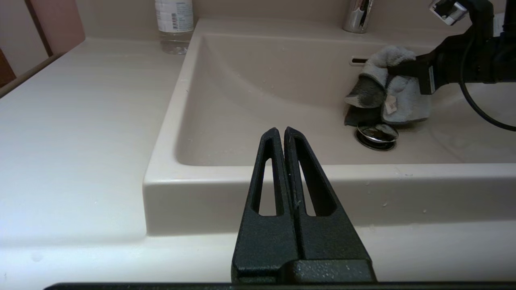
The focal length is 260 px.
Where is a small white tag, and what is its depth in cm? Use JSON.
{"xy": [391, 107], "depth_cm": 42.8}
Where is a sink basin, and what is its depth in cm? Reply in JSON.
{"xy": [269, 73], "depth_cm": 47.5}
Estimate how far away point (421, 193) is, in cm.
20.3
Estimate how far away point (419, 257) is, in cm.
20.3
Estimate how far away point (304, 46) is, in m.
0.465
